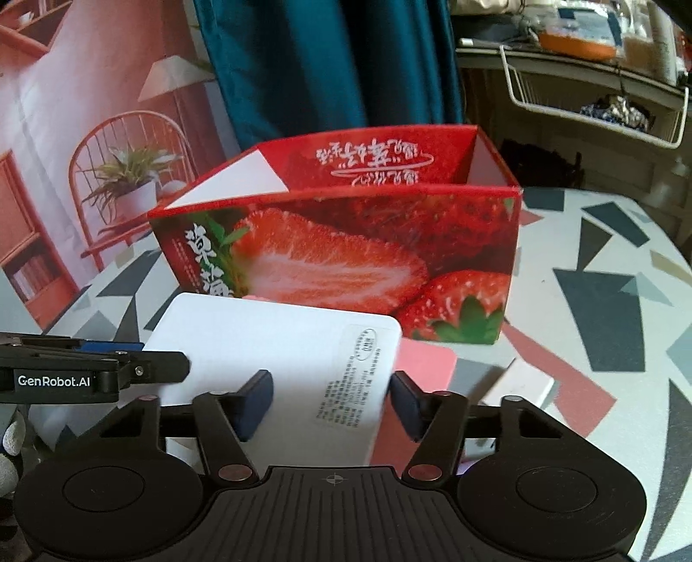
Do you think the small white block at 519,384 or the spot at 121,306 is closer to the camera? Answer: small white block at 519,384
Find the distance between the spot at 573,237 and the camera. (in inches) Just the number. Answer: 12.7
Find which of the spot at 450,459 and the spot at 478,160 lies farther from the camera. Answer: spot at 478,160
